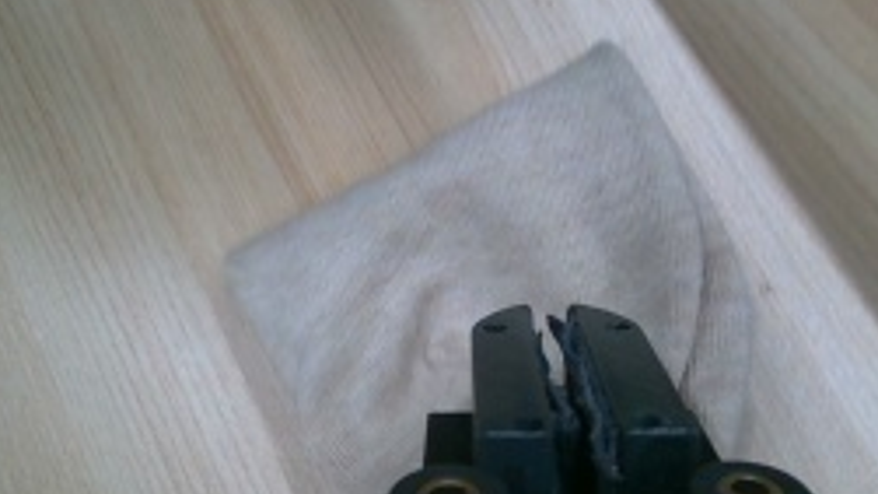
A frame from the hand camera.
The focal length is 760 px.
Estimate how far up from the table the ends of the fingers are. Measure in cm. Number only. 4.2
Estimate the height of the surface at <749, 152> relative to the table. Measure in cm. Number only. 0.0
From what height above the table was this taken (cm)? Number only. 15.3
